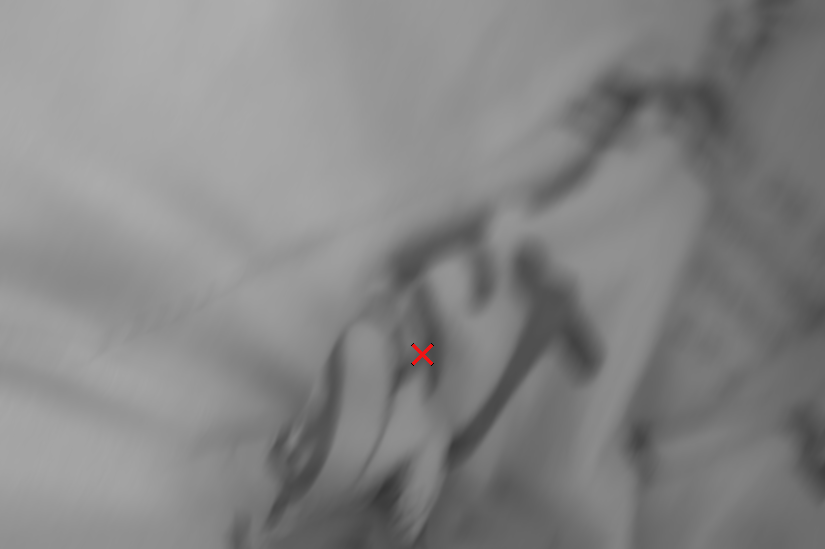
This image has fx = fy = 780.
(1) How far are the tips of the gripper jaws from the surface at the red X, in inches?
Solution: Roughly 0.8 in
